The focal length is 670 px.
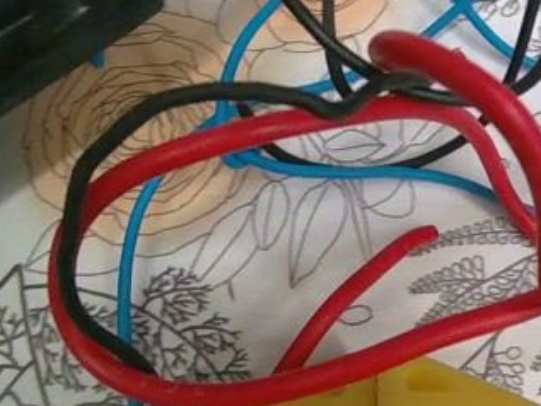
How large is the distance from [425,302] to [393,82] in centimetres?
4.8

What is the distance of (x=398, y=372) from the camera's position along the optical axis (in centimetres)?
8.4

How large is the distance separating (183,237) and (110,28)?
1.45 inches

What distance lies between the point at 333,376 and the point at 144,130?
0.06 metres

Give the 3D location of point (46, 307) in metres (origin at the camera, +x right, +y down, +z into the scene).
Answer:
(-0.033, 0.016, 0.108)

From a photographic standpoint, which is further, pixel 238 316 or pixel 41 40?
pixel 238 316

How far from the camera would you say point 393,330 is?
103 mm

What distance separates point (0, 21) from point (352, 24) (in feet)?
0.20

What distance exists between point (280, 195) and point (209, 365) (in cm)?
2.8

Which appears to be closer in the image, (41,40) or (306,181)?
(41,40)

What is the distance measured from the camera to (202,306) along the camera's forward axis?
0.11m

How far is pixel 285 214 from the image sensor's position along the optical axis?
109mm

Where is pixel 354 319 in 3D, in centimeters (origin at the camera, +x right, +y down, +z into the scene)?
(1.3, 1.8, 10.4)

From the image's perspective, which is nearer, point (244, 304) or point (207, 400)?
point (207, 400)

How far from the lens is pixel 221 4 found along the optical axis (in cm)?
11.8

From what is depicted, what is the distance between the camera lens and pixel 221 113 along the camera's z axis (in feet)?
0.36

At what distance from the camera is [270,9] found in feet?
0.38

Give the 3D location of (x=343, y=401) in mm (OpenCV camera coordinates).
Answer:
(9, 23, 78)

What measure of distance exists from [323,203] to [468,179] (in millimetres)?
25

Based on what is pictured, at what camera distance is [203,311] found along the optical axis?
0.11m

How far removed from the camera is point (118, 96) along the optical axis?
0.378 ft
